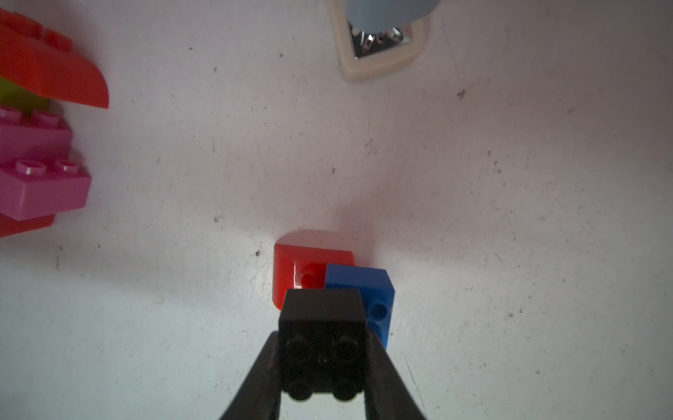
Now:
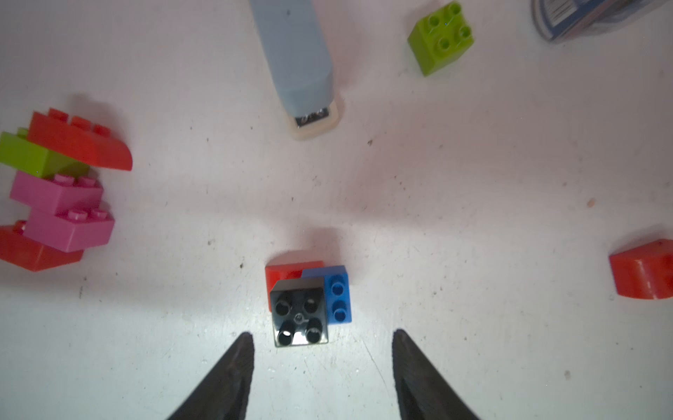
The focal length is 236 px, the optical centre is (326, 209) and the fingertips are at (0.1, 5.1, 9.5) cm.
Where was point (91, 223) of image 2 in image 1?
[53, 180]
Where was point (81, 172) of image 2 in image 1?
[36, 103]
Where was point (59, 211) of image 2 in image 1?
[3, 161]
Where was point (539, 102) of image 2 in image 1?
out of view
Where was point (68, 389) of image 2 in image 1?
[55, 366]
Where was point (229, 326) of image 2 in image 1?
[239, 323]
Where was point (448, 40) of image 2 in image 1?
out of view
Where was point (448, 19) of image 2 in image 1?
out of view
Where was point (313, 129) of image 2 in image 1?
[377, 64]
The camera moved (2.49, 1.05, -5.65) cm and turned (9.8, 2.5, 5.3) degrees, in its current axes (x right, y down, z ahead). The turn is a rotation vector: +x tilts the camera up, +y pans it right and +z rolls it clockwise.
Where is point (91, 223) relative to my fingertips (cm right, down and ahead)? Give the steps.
Same point in image 1: (53, 180)
Lens distortion: small
Without the rotation = (53, 180) rotated by (-9.8, -2.5, -5.3) degrees = (27, 247)
Parallax in x = 27 − 91 = -64 px
Pixels from centre = 27 − 326 = -299 px
Depth = (focal length × move right − pixels from centre × move ahead) / parallax = (236 × 2.49 − (-299) × (-5.65)) / (-64) = (587.64 − 1689.35) / (-64) = -1101.71 / (-64) = 17.2 cm
Right of the camera = (x − centre x) × depth / focal length = (91 − 326) × 17.2 / 236 = -17.1 cm
Down from the camera = (y − centre y) × depth / focal length = (223 − 209) × 17.2 / 236 = 1.0 cm
Offset = (right, down, depth) − fingertips = (-17.1, 1.0, 17.2) − (0.1, 5.1, 9.5) = (-17.2, -4.1, 7.7) cm
Would the fingertips close on that exact spot? no
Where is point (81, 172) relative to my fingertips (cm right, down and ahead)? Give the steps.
Same point in image 1: (36, 103)
Lens distortion: small
Without the rotation = (36, 103) rotated by (-9.8, -2.5, -5.3) degrees = (18, 171)
Parallax in x = 18 − 81 = -63 px
Pixels from centre = 18 − 326 = -308 px
Depth = (focal length × move right − pixels from centre × move ahead) / parallax = (236 × 2.49 − (-308) × (-5.65)) / (-63) = (587.64 − 1740.2) / (-63) = -1152.56 / (-63) = 18.3 cm
Right of the camera ≈ -19.1 cm
Down from the camera ≈ -2.7 cm
Offset = (right, down, depth) − fingertips = (-19.1, -2.7, 18.3) − (0.1, 5.1, 9.5) = (-19.2, -7.8, 8.8) cm
Would the fingertips close on that exact spot? no
